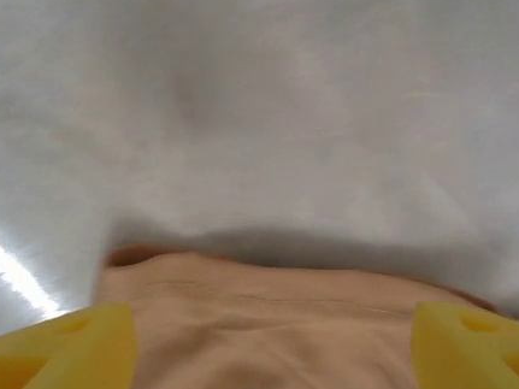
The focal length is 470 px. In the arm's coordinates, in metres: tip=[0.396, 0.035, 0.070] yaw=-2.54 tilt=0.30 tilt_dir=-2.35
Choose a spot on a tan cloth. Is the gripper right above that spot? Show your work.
Tan cloth: at (253, 351)
Going straight down, the gripper lands at: (221, 205)
Gap right in the image ≈ 0.009 m
Gap up in the image ≈ -0.058 m
Image right, in the arm's axes = (cos(yaw), sin(yaw)) = (cos(-2.54), sin(-2.54)) = (-0.824, -0.566)
Image up, in the arm's axes = (-sin(yaw), cos(yaw)) = (0.566, -0.824)
Move = gap right × image right + gap up × image up = 0.009 × (-0.824, -0.566) + (-0.058) × (0.566, -0.824) = (-0.040, 0.043) m
Goal = tip + move = (0.396, 0.035) + (-0.040, 0.043) = (0.356, 0.078) m
Distance to move = √((-0.040)² + 0.043²) = 0.059 m
Lined up (within 0.02 m)? 0.059 ≥ 0.02, so no
